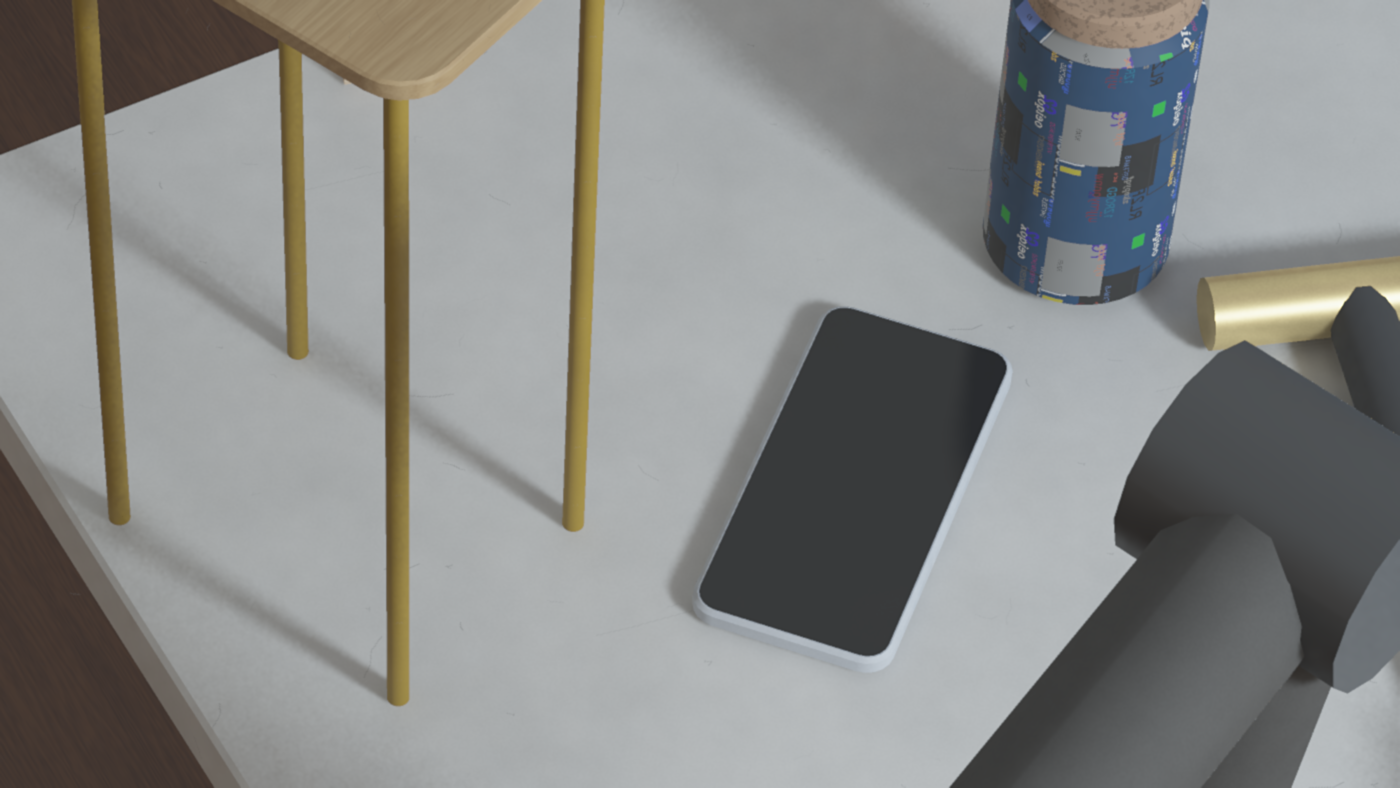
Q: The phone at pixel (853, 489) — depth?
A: 1.86 meters
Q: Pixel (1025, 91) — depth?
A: 1.85 meters
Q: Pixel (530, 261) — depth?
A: 1.93 meters
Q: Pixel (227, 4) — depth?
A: 1.58 meters
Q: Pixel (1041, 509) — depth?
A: 1.86 meters
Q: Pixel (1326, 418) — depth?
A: 1.40 meters
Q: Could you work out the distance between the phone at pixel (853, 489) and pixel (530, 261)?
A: 0.16 meters
